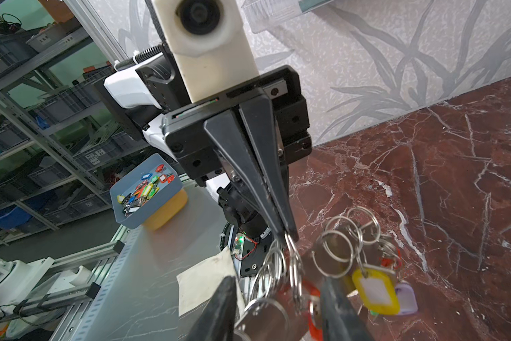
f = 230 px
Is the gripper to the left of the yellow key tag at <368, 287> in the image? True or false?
True.
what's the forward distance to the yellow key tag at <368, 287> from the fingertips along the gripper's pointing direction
Roughly 9 mm.
